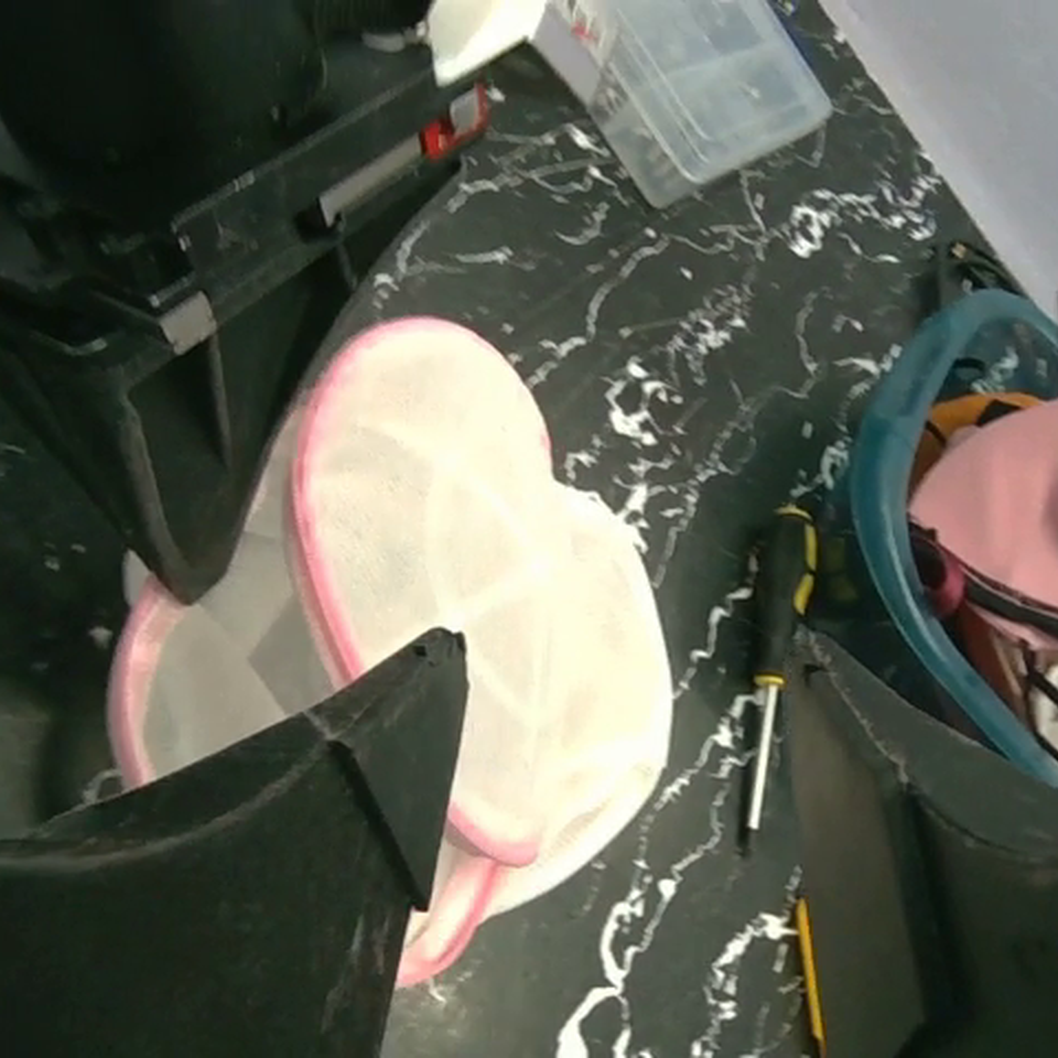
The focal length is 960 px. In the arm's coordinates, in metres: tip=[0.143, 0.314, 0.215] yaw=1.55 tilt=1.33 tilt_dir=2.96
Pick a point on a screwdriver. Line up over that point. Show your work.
Screwdriver: at (787, 552)
Spot straight below the gripper: (296, 805)
Gap right in the image ≈ 0.197 m
Gap up in the image ≈ 0.124 m
Image right, in the arm's axes = (cos(yaw), sin(yaw)) = (cos(1.55), sin(1.55)) = (0.021, 1.000)
Image up, in the arm's axes = (-sin(yaw), cos(yaw)) = (-1.000, 0.021)
Move = gap right × image right + gap up × image up = 0.197 × (0.021, 1.000) + 0.124 × (-1.000, 0.021) = (-0.120, 0.200) m
New position = tip + move = (0.143, 0.314) + (-0.120, 0.200) = (0.023, 0.514) m
Length of the move = √((-0.120)² + 0.200²) = 0.233 m
Lined up before moving (within 0.02 m)? 0.233 ≥ 0.02, so no
